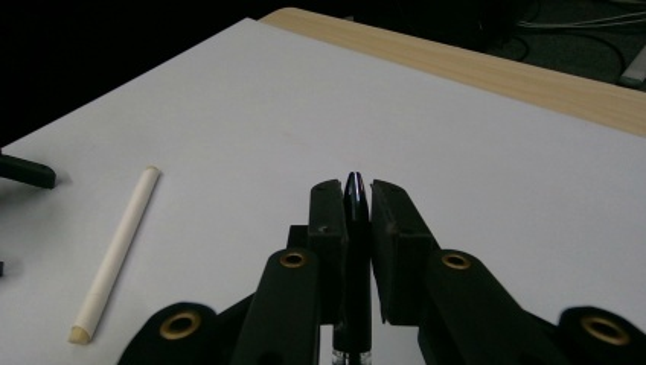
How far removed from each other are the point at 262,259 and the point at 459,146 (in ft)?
0.57

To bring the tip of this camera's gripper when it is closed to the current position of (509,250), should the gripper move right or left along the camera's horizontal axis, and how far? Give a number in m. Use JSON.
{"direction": "right", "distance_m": 0.106}

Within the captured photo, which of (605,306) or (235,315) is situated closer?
(235,315)

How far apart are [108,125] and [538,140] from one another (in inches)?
16.55

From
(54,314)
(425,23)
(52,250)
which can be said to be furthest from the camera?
(425,23)

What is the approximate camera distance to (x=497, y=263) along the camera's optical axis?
0.650ft

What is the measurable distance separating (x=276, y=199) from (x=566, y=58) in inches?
66.73

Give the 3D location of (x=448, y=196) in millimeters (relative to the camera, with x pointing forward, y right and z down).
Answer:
(235, 89, 10)

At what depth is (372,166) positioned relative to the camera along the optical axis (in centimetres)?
26.5

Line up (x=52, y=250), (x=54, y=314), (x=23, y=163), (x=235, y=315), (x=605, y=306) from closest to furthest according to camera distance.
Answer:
(x=235, y=315)
(x=605, y=306)
(x=54, y=314)
(x=52, y=250)
(x=23, y=163)

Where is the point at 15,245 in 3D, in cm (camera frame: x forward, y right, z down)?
(26.9, -25.1, 5.2)

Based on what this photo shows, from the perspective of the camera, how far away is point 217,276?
221 millimetres

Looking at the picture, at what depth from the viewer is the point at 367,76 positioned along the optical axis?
350 mm

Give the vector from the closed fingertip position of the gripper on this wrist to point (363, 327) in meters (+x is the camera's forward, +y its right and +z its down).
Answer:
(-0.023, 0.002, 0.033)

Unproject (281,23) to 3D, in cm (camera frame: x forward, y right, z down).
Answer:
(51.8, -6.5, -25.0)

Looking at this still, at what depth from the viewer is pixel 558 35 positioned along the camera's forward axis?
154.8cm

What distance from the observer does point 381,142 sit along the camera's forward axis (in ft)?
0.92

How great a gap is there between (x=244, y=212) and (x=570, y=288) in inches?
8.40

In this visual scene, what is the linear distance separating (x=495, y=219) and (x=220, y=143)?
0.24m

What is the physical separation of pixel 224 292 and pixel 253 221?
0.182 ft

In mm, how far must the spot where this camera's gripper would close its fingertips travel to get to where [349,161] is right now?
162

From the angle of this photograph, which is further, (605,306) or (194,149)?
(194,149)

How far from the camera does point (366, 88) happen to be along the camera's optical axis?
33.5 centimetres

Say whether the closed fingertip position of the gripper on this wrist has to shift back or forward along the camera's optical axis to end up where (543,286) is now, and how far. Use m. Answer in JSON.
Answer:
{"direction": "forward", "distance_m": 0.073}

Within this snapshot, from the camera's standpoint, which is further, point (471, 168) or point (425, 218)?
point (471, 168)

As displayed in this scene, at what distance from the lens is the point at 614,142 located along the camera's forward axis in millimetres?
243

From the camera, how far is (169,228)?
0.25 m
